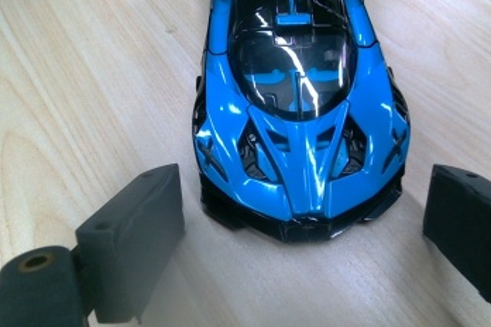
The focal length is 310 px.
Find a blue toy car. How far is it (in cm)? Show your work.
Location: (299, 124)
Edges: (194, 117), (408, 117)
Size in pixels = 408 - 194 = 214 px
Physical size ≈ 6.6 cm
Depth = focal length * physical size / size in pixels = 310 * 6.6 / 214 = 9.6 cm
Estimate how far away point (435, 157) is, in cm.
11.5
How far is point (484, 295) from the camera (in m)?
0.069
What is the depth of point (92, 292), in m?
0.060
